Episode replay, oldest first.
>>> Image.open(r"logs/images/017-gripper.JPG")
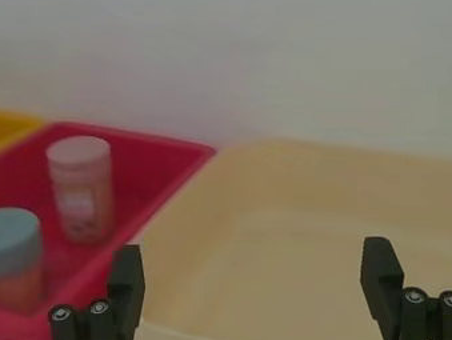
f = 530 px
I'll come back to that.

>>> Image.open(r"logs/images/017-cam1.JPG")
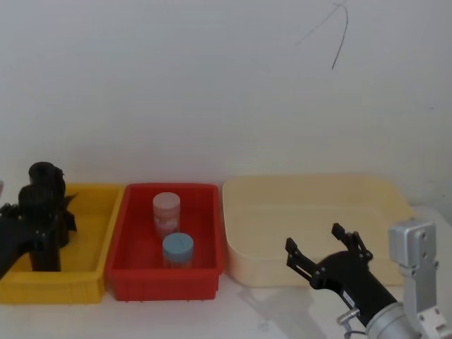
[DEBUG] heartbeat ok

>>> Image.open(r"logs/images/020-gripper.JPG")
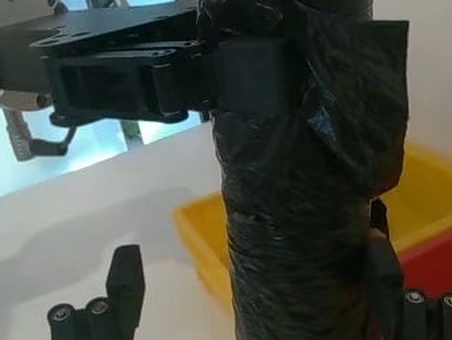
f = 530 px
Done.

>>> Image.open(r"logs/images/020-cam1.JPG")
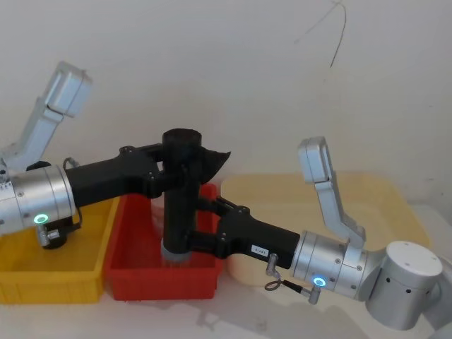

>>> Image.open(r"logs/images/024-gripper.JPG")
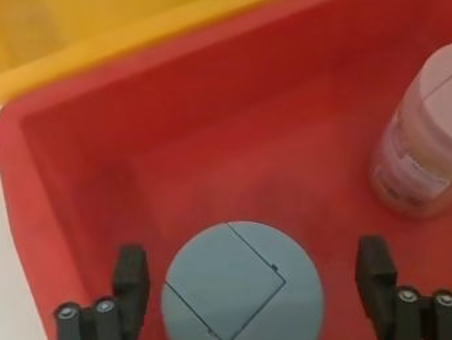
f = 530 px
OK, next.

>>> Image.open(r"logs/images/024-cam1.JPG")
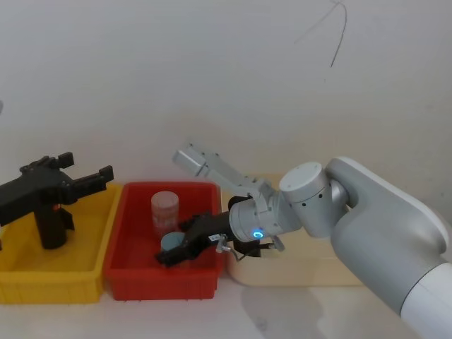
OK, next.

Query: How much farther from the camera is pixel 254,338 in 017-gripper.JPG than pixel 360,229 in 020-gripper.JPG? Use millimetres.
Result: 206 mm
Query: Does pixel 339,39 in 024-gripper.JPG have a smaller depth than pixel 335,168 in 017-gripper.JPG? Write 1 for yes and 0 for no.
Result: 1
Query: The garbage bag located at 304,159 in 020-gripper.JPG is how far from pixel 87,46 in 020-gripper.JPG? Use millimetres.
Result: 73 mm
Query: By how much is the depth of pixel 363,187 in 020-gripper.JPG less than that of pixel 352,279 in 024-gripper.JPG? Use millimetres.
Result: 96 mm
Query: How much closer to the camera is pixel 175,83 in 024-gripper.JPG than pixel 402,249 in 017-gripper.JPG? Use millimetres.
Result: 210 mm
